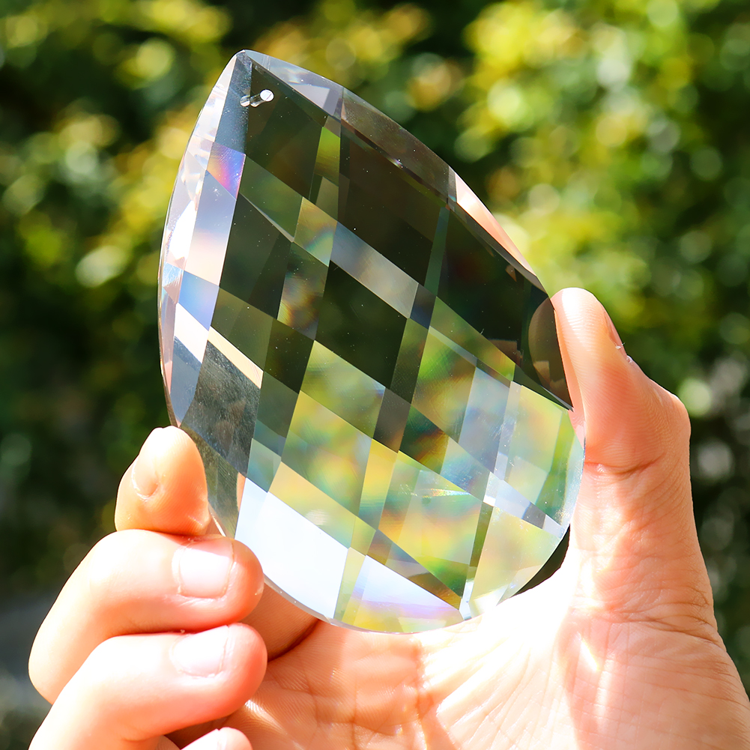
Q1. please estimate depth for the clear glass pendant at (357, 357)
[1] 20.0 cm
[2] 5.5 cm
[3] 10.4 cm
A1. [1] 20.0 cm

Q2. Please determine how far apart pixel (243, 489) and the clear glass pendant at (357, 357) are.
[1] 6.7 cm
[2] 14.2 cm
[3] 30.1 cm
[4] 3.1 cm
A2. [4] 3.1 cm

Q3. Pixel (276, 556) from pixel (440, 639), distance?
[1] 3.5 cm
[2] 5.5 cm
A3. [2] 5.5 cm

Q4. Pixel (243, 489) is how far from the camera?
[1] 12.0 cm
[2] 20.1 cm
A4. [2] 20.1 cm

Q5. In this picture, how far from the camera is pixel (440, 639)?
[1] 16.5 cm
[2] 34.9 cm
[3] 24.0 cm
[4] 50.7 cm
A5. [3] 24.0 cm

